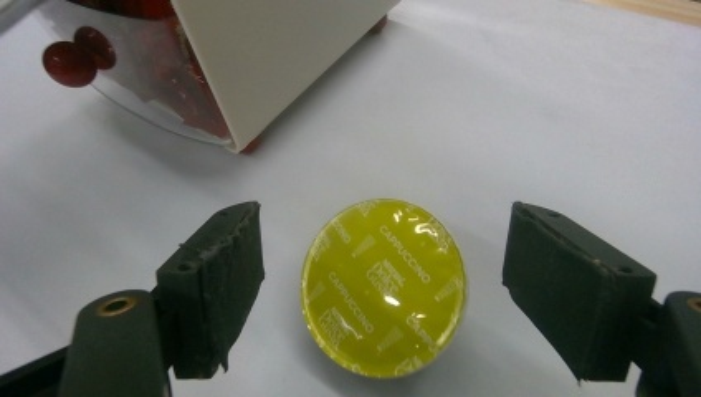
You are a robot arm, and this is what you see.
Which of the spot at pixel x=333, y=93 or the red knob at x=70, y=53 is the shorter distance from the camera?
the red knob at x=70, y=53
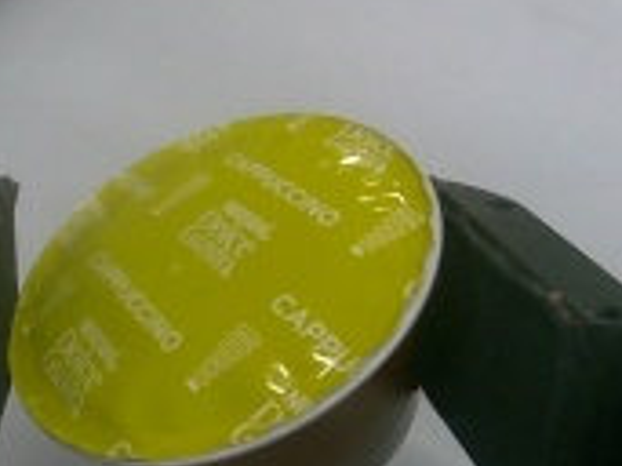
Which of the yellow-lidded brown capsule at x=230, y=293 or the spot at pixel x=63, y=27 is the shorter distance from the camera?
the yellow-lidded brown capsule at x=230, y=293
